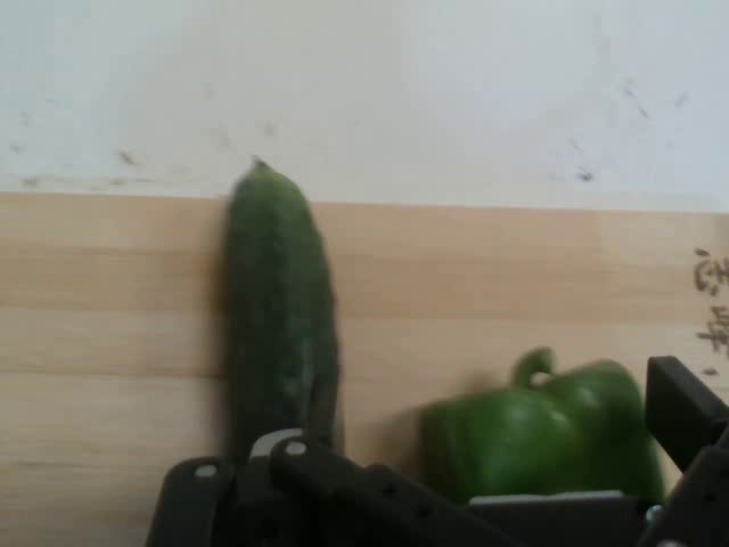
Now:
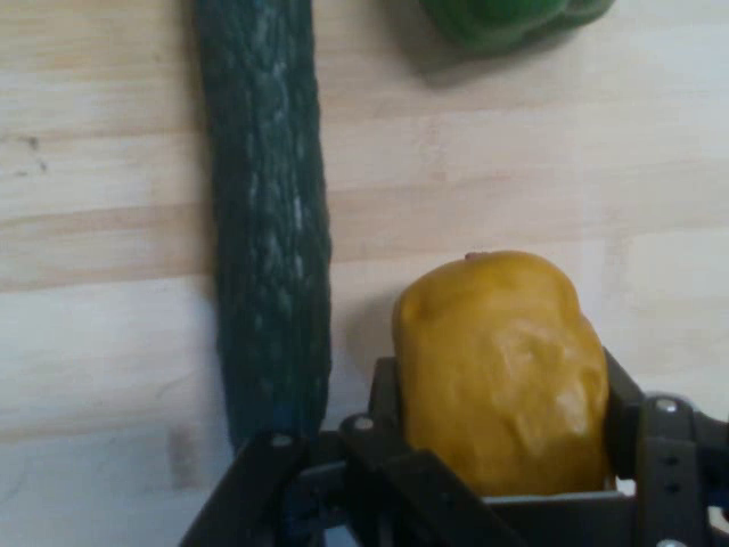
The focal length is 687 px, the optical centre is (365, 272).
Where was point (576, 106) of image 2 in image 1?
out of view
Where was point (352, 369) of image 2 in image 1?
out of view
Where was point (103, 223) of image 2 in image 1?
out of view
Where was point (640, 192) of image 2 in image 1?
out of view
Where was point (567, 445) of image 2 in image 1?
out of view
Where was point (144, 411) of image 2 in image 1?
out of view
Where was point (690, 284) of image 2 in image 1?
out of view
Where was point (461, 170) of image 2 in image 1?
out of view
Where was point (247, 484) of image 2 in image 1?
on the gripper
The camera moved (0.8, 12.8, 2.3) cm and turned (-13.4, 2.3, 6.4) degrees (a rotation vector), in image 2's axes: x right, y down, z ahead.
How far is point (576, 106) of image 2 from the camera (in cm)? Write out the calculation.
Match in image 1: out of view, so can't triangulate
Depth ≈ 24.2 cm
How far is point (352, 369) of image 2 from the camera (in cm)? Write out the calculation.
Match in image 1: out of view, so can't triangulate
Depth ≈ 23.3 cm
